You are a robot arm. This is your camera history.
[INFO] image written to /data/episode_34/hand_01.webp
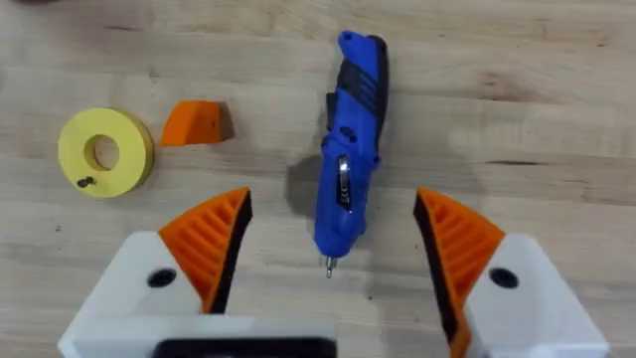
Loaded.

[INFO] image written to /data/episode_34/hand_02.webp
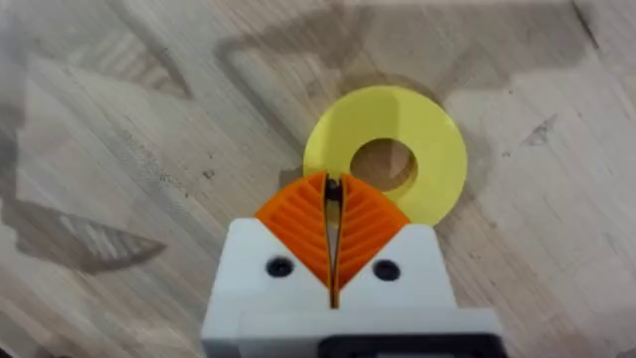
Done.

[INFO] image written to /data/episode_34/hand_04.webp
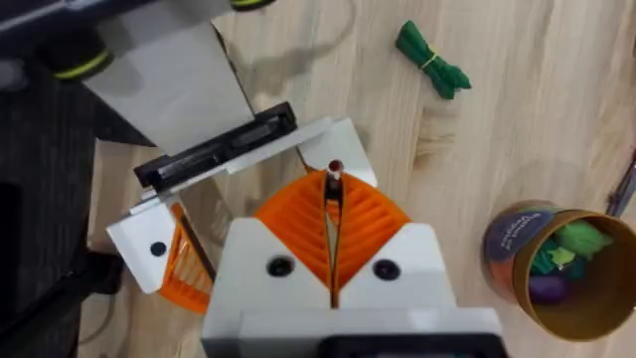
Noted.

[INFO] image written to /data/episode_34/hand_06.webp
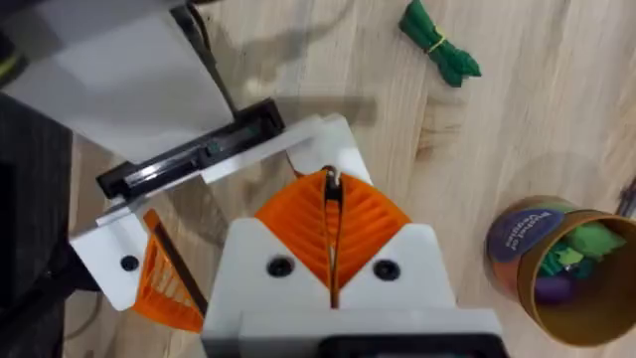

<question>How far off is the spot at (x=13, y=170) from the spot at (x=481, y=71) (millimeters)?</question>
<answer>1372 millimeters</answer>
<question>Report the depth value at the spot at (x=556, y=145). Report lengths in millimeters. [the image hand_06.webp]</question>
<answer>435 millimeters</answer>
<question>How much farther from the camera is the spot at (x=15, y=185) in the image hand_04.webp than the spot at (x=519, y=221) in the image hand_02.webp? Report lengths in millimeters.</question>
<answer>934 millimeters</answer>
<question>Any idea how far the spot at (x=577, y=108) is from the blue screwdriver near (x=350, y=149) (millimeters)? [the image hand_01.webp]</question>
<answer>232 millimeters</answer>
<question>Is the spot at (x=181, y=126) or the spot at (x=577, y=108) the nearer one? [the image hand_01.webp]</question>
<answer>the spot at (x=181, y=126)</answer>
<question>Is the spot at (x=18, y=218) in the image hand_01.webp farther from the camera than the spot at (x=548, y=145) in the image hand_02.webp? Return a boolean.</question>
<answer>true</answer>
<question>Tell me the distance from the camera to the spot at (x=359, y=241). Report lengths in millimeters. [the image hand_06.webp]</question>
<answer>159 millimeters</answer>
